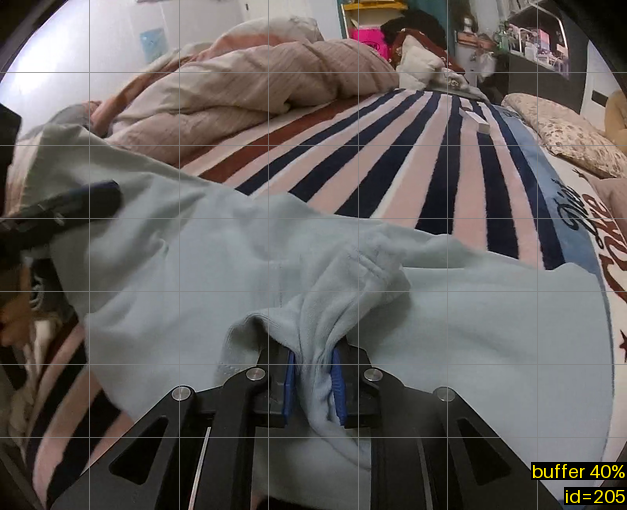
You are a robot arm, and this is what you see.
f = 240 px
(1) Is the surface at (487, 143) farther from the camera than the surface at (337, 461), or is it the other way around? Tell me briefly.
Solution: The surface at (487, 143) is deeper.
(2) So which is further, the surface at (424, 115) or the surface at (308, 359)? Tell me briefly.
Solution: The surface at (424, 115) is more distant.
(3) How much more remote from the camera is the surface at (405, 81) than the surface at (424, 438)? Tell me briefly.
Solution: 106.4 cm.
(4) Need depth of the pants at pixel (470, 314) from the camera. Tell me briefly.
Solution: It's roughly 11.5 cm from the lens.
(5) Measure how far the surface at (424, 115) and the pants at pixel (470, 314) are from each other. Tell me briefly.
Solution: It's about 51.1 cm.
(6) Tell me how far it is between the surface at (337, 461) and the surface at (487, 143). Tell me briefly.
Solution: About 48.5 cm.
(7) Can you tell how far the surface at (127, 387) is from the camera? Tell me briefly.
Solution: 11.8 cm from the camera.
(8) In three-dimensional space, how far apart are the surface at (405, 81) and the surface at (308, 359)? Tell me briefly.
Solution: About 172.6 cm apart.
